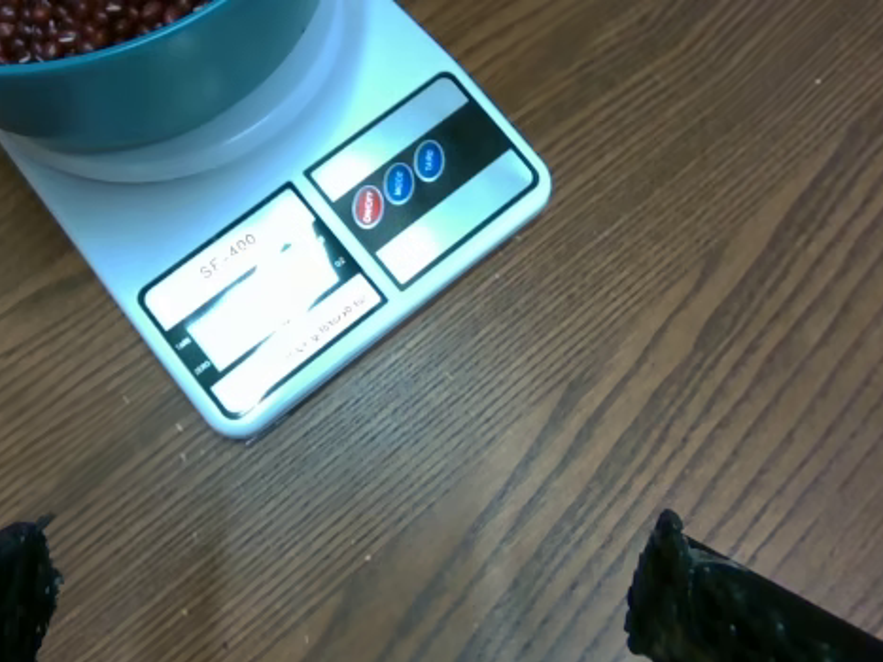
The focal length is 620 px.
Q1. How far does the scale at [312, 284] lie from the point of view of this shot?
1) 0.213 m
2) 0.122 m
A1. 1) 0.213 m

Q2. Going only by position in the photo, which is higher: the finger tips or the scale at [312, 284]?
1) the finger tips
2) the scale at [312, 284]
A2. 2) the scale at [312, 284]

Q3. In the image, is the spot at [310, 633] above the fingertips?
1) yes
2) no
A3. 2) no

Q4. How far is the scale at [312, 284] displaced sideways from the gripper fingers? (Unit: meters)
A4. 0.014 m to the left

